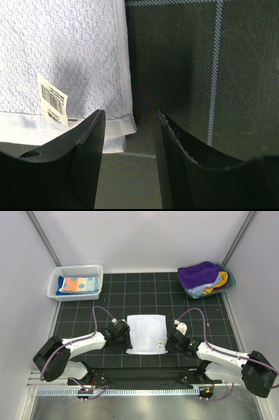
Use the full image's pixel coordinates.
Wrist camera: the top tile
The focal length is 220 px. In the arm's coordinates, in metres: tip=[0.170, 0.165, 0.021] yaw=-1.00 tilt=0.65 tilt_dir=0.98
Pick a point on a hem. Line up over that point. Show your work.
Hem: at (120, 124)
Going straight down, the gripper lands at: (132, 113)
Error right in the picture ≈ -0.008 m
Error up in the picture ≈ -0.008 m
Picture right, in the arm's axes = (cos(yaw), sin(yaw)) = (cos(-1.00), sin(-1.00)) = (0.540, -0.841)
Picture up, in the arm's axes = (-sin(yaw), cos(yaw)) = (0.841, 0.540)
Move = error right × picture right + error up × picture up = -0.008 × (0.540, -0.841) + (-0.008) × (0.841, 0.540) = (-0.011, 0.002) m
New position = tip + move = (0.170, 0.165) + (-0.011, 0.002) = (0.159, 0.167) m
Distance to move = √((-0.011)² + 0.002²) = 0.011 m
Already lined up (within 0.02 m)? 0.011 < 0.02, so yes
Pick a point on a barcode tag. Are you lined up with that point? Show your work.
Barcode tag: at (53, 99)
Going straight down, the gripper lands at: (132, 113)
Error right in the picture ≈ -0.053 m
Error up in the picture ≈ 0.010 m
Picture right, in the arm's axes = (cos(yaw), sin(yaw)) = (cos(-1.00), sin(-1.00)) = (0.540, -0.841)
Picture up, in the arm's axes = (-sin(yaw), cos(yaw)) = (0.841, 0.540)
Move = error right × picture right + error up × picture up = -0.053 × (0.540, -0.841) + 0.010 × (0.841, 0.540) = (-0.020, 0.050) m
New position = tip + move = (0.170, 0.165) + (-0.020, 0.050) = (0.150, 0.215) m
Distance to move = √((-0.020)² + 0.050²) = 0.054 m
Lined up (within 0.02 m)? 0.054 ≥ 0.02, so no
